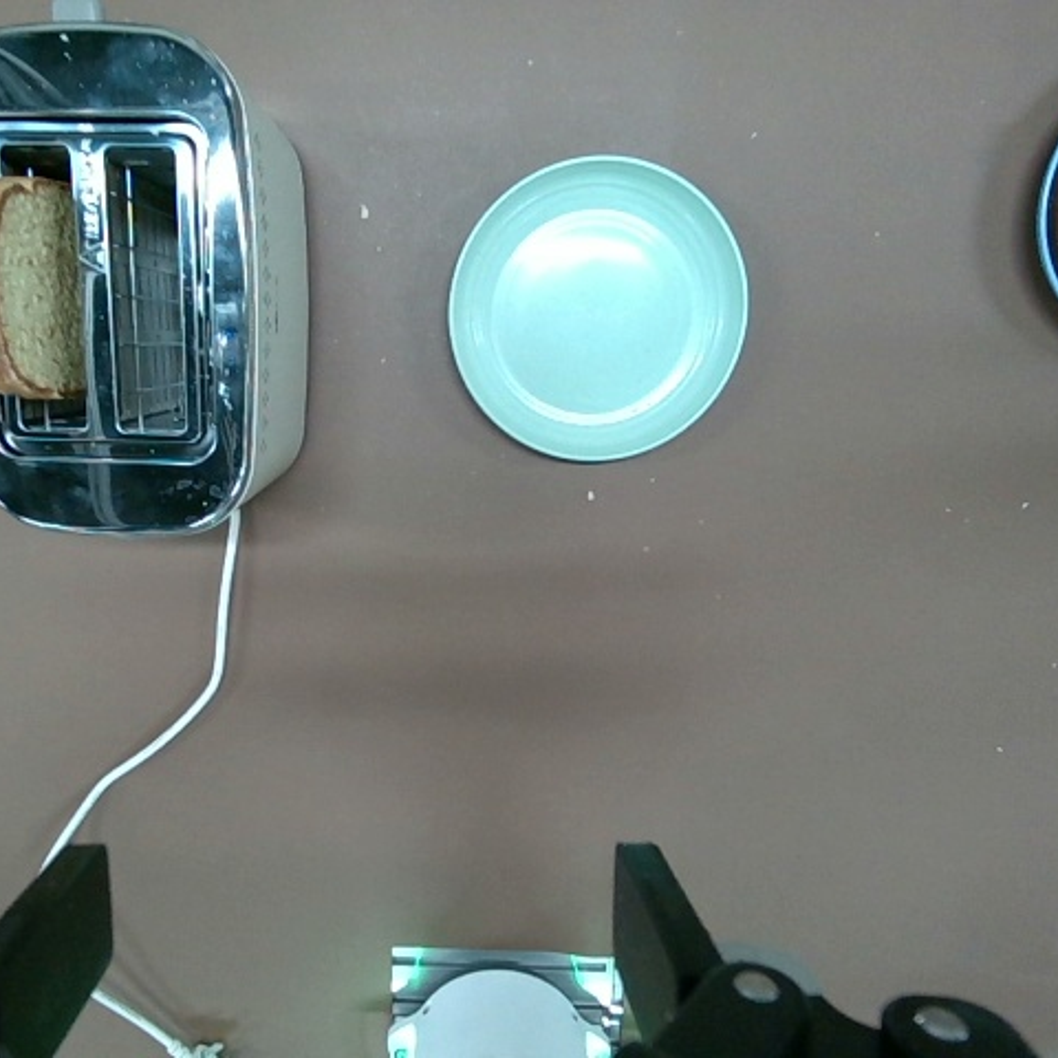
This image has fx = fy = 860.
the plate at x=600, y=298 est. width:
19.8 centimetres
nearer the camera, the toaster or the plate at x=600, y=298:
the toaster
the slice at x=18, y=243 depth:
39.9 centimetres
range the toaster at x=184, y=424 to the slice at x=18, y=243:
11.2 centimetres
